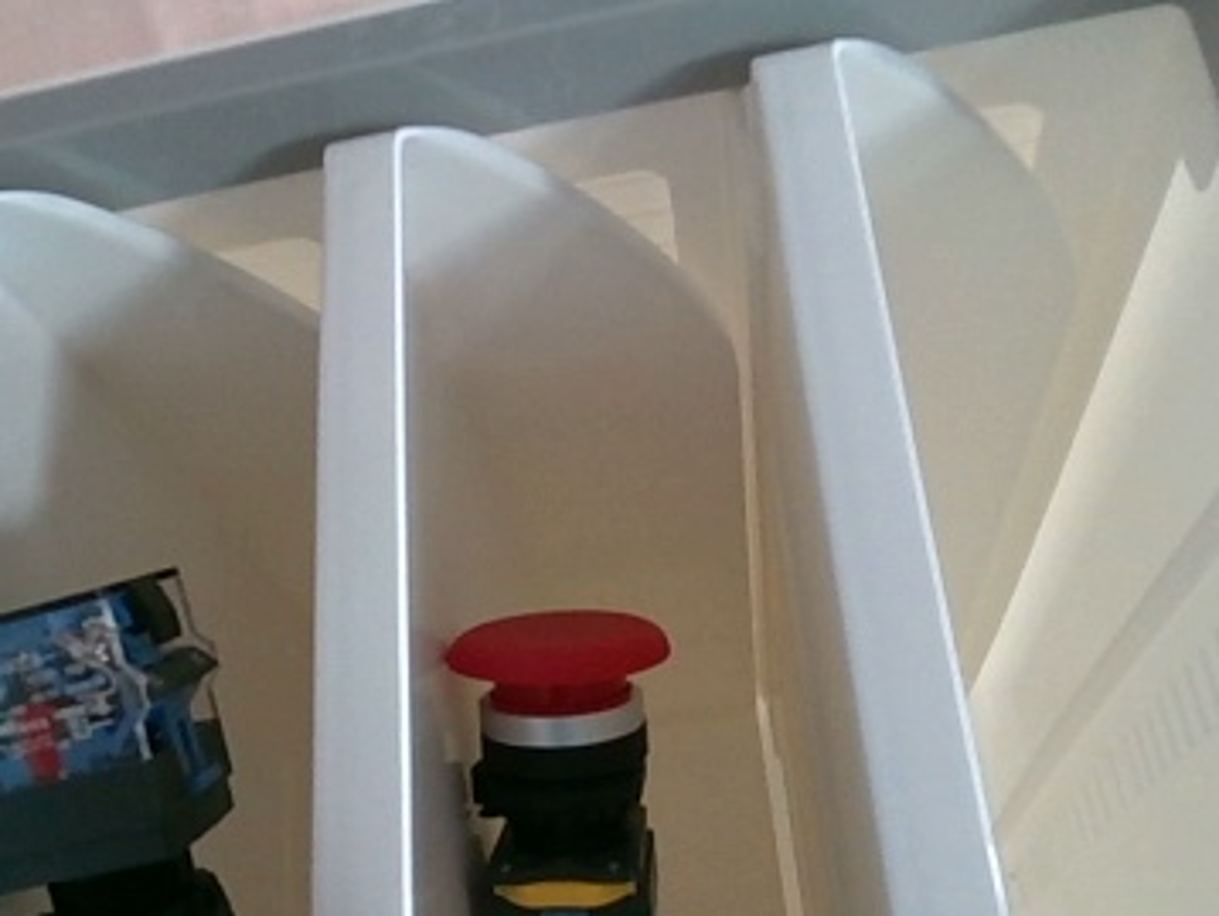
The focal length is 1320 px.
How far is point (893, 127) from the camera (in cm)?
20.2
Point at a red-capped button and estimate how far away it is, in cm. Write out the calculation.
Location: (560, 662)
Opposite edges: (558, 611), (558, 713)
Size in pixels = 713 - 611 = 102 px
Real size ≈ 1.8 cm
Depth = focal length · real size / size in pixels = 1320 · 1.8 / 102 = 23.3 cm
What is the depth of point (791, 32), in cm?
19.5
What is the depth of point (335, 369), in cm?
19.2
